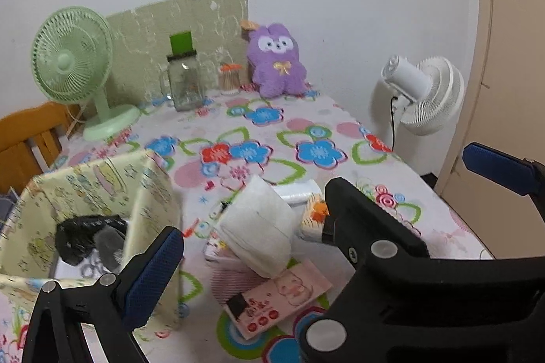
Query: A horizontal line sweeps down the photo from the top edge. Which of the pink pack located at <278, 301> or the purple plush rabbit does it touch first?
a) the pink pack b) the purple plush rabbit
Result: b) the purple plush rabbit
Query: Sweeping a vertical line from the image's left edge toward its right, would it reach the green lid before the pink pack located at <278, 301>?
a) yes b) no
Result: a) yes
Query: After img = np.fliplr(img), which side of the green lid is the purple plush rabbit on, left or right?
a) left b) right
Result: a) left
Query: Counting pixel columns from the left edge, does the pale yellow fabric box located at <94, 195> come after the middle column?
a) no b) yes
Result: a) no
